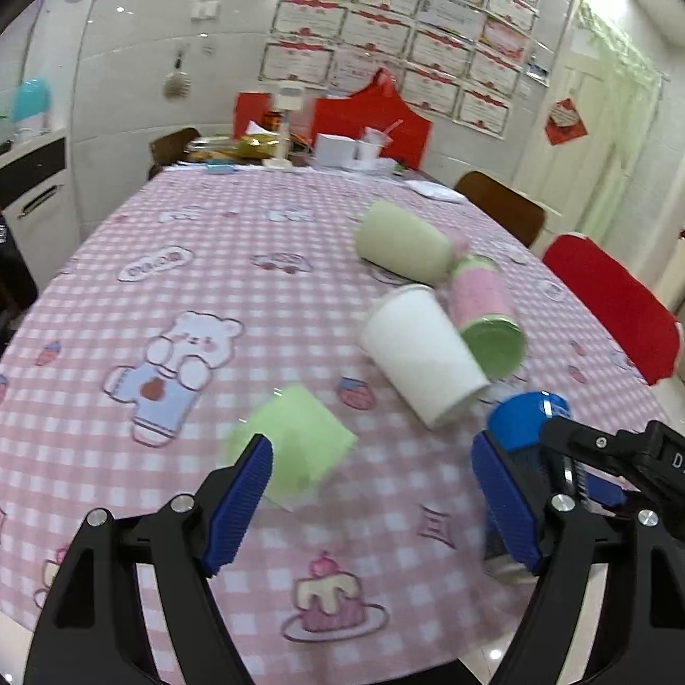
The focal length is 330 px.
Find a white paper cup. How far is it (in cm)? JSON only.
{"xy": [407, 334], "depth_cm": 21.6}
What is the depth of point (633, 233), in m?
1.49
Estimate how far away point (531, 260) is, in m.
0.58
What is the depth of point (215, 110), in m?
0.85
